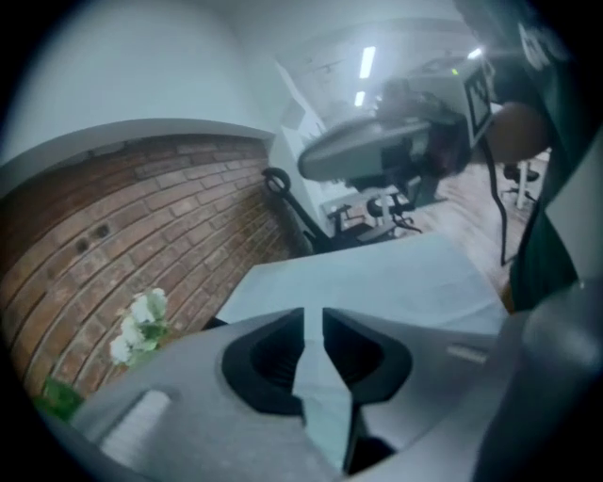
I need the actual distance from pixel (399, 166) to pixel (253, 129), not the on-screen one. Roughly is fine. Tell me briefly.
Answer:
Around 0.88 m, point to point.
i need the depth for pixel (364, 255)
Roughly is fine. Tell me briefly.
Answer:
0.43 m from the camera.
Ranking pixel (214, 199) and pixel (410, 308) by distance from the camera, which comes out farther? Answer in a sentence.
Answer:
The farther one is pixel (214, 199).
